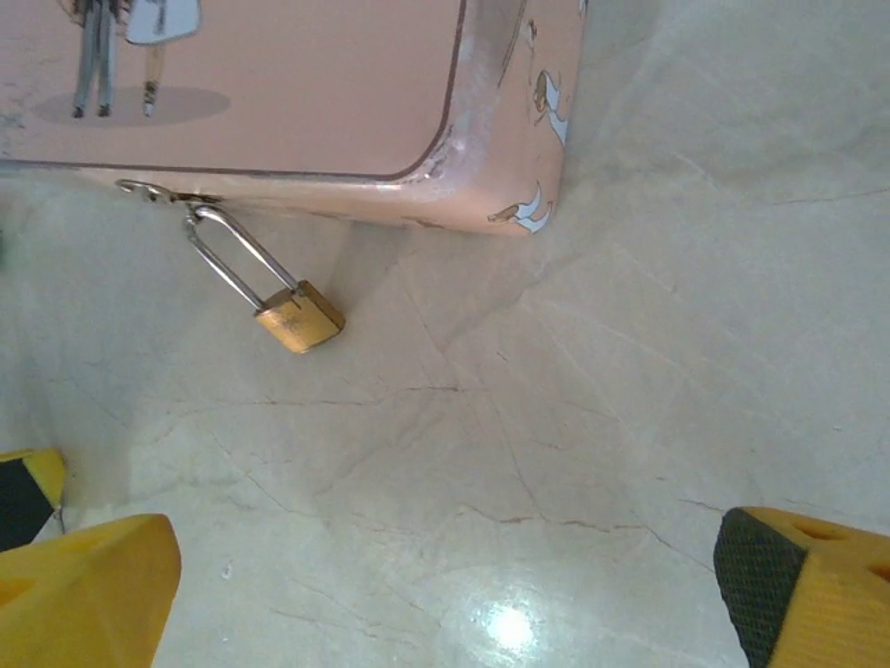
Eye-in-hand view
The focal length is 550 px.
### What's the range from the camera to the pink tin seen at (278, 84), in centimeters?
around 14.4 cm

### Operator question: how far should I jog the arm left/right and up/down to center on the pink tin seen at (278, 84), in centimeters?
left: 4.4 cm and up: 6.9 cm

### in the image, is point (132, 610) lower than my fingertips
yes

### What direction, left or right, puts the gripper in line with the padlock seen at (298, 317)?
left

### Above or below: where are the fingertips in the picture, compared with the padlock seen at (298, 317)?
below

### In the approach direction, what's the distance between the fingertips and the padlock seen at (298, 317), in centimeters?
around 13.7 cm

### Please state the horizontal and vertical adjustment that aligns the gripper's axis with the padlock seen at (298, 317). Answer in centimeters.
left: 6.0 cm and down: 2.0 cm

